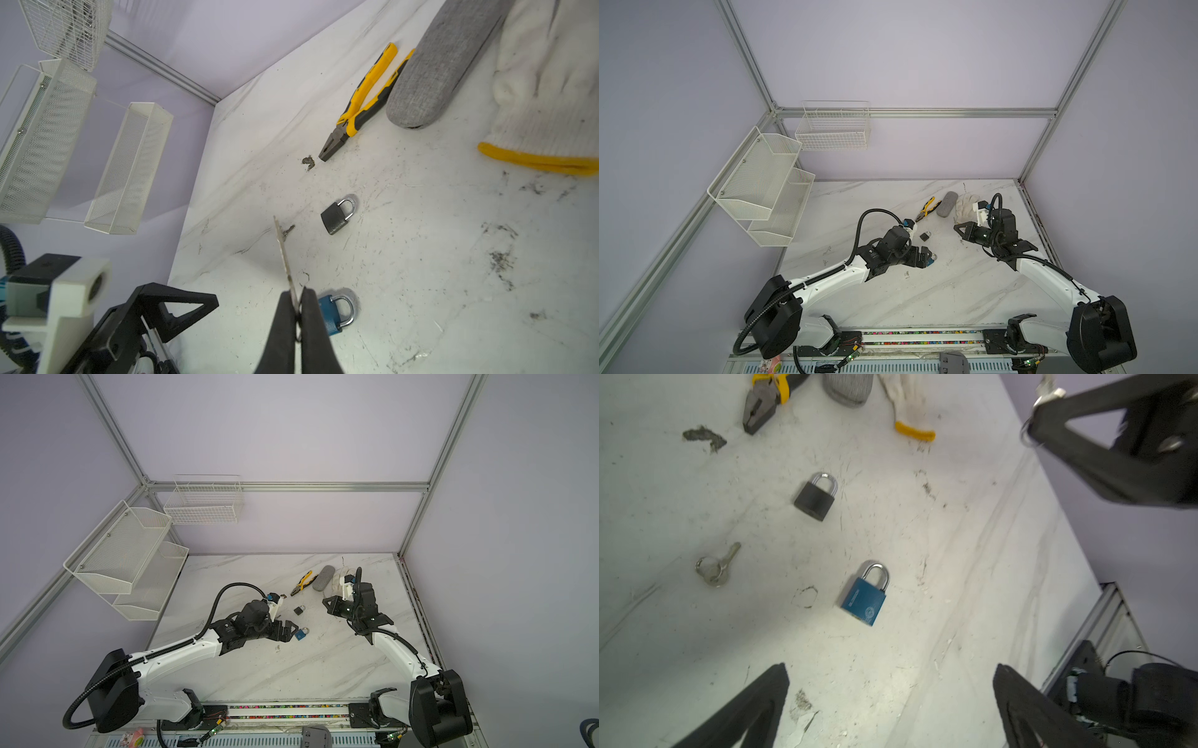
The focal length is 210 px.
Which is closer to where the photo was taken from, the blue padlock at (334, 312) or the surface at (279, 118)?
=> blue padlock at (334, 312)
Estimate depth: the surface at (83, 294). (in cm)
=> 14.9
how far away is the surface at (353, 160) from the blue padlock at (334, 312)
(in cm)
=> 18.3
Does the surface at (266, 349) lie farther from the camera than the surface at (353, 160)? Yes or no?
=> No.
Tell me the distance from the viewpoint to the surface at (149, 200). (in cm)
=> 66.9
